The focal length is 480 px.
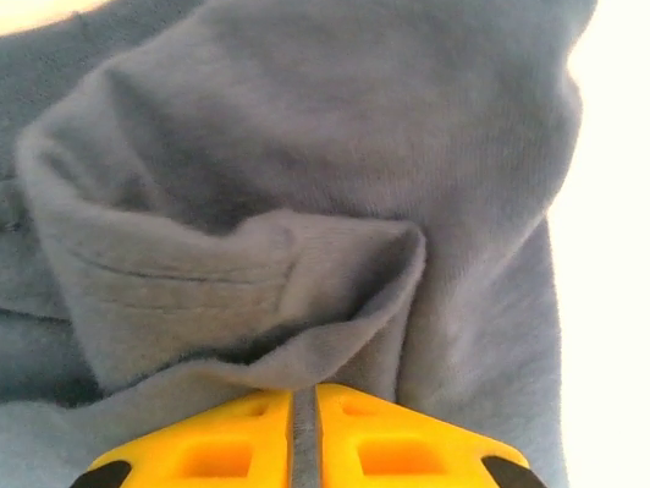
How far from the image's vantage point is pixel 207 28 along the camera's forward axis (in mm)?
81

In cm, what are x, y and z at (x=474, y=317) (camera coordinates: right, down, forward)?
(3.2, 1.6, 10.6)

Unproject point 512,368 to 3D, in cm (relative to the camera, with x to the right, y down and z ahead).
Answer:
(4.3, 2.9, 11.3)

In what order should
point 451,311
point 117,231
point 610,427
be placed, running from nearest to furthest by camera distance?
point 117,231, point 451,311, point 610,427

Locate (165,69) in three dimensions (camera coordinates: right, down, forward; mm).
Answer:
(-27, -30, 80)

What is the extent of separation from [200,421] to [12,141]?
0.189ft

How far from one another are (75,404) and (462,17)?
104mm

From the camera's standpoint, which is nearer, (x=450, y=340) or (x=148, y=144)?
(x=148, y=144)

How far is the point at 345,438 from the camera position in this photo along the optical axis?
0.228ft

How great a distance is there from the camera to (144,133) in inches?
3.24

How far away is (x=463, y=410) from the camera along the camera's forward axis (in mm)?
112

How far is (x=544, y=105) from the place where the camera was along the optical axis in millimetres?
95

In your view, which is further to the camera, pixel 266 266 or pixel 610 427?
pixel 610 427

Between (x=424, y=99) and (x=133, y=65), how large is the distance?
5.3 centimetres

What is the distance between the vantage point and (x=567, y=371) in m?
0.121

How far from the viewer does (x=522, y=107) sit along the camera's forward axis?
95mm

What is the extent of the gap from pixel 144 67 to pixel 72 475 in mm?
74

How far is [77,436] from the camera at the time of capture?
0.271 feet

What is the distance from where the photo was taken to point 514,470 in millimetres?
62

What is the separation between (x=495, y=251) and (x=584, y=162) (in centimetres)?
2.8

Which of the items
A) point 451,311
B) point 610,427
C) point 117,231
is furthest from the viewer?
point 610,427

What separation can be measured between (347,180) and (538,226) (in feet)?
0.146
